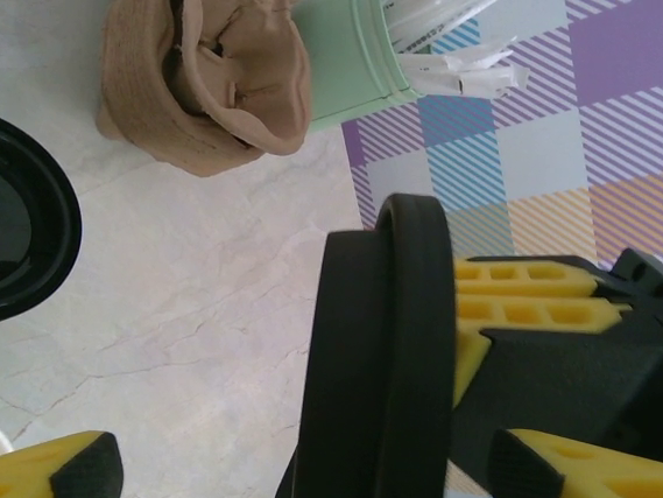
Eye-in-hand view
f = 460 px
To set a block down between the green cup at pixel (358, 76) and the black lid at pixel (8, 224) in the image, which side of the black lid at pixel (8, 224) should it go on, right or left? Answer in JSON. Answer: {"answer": "right"}
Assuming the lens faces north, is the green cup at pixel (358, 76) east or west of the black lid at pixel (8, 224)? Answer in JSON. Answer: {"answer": "east"}
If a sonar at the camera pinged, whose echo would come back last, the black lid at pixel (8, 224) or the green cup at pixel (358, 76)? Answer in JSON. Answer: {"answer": "the green cup"}
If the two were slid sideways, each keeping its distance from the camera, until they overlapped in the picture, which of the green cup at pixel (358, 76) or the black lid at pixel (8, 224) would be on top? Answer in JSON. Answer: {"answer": "the black lid"}
